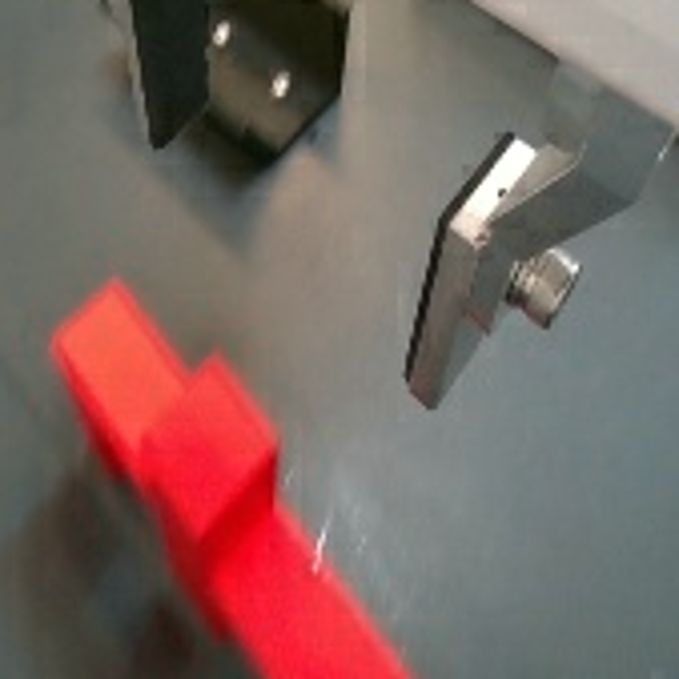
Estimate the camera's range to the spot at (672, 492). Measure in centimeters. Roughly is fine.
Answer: The depth is 31 centimeters.
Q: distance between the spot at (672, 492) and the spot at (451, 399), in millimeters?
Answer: Close to 103 millimeters.
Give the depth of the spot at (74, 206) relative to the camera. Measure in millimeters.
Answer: Depth: 341 millimeters.
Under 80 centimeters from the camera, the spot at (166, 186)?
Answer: yep
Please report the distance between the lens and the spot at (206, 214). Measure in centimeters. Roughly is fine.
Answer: It's about 35 centimeters away.
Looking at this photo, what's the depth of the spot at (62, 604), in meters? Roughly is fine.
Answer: Close to 0.21 meters.
